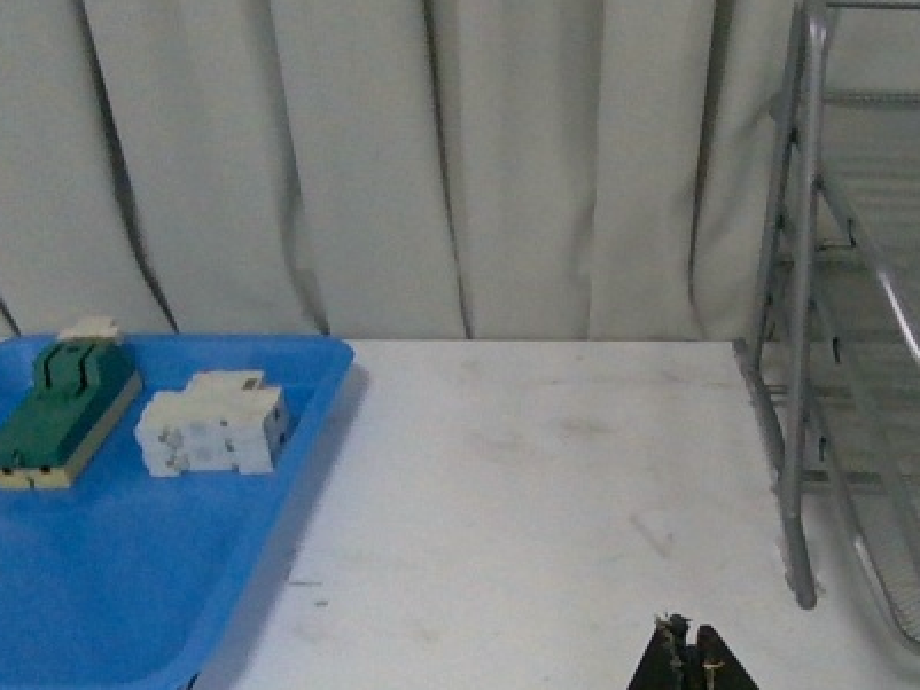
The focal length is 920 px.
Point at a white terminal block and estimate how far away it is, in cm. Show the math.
Pixel: (214, 427)
Endpoints: (138, 424), (287, 421)
Apparent size = sqrt((287 - 138)^2 + (424 - 421)^2) = 149 px
Actual size ≈ 8.5 cm
Distance from the camera = focal length * actual size / apparent size = 920 * 8.5 / 149 = 52.5 cm
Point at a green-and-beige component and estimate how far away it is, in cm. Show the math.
Pixel: (63, 406)
Endpoints: (8, 489), (116, 335)
Apparent size = sqrt((116 - 8)^2 + (489 - 335)^2) = 188 px
Actual size ≈ 12.6 cm
Distance from the camera = focal length * actual size / apparent size = 920 * 12.6 / 188 = 61.7 cm
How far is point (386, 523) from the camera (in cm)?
52.1
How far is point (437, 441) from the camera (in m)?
0.59
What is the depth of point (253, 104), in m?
0.59
